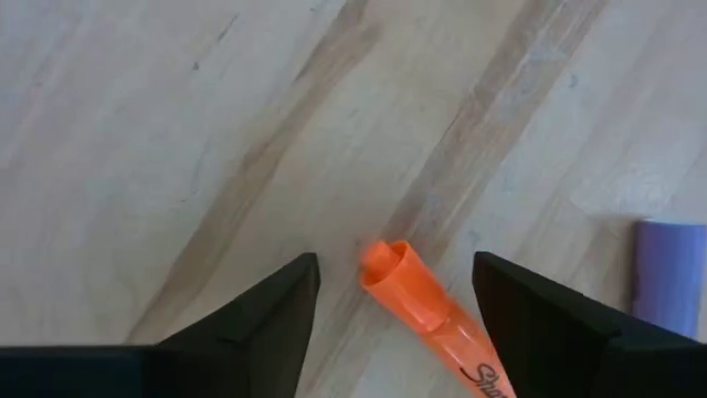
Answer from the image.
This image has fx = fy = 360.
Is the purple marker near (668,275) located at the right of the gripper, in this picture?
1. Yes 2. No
1
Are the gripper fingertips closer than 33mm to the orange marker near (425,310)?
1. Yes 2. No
1
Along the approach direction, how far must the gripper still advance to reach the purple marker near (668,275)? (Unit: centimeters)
0.7cm
